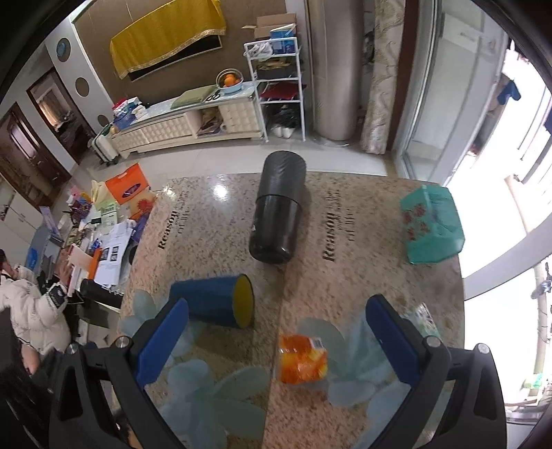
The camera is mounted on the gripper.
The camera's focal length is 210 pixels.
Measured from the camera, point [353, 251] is 32 cm away.
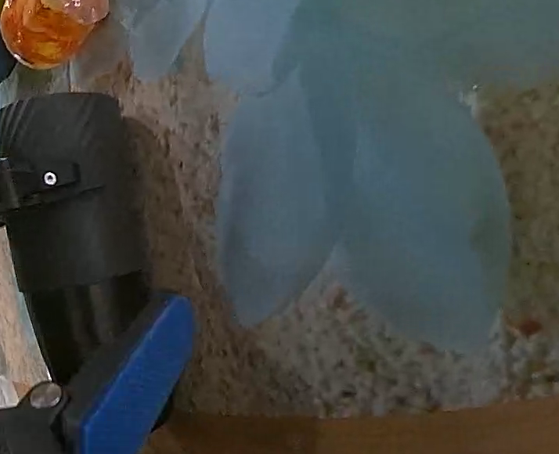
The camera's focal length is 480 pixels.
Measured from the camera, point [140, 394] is 9 cm away.
